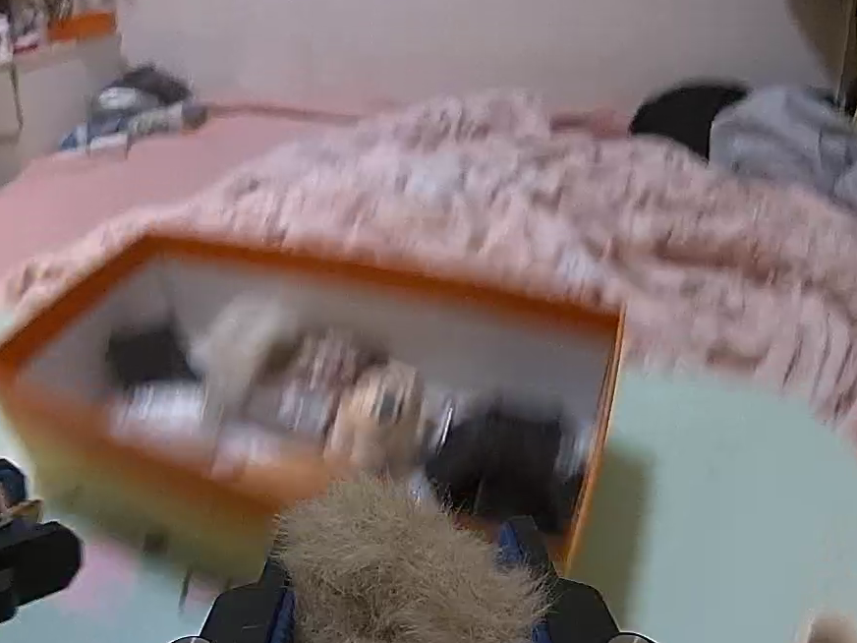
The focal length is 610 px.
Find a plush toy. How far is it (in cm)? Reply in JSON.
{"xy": [375, 428], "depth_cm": 24.0}
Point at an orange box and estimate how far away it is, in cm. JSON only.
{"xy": [474, 335], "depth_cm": 26.7}
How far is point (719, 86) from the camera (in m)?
1.049
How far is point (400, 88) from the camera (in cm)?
136.1
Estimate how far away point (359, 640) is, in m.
0.093
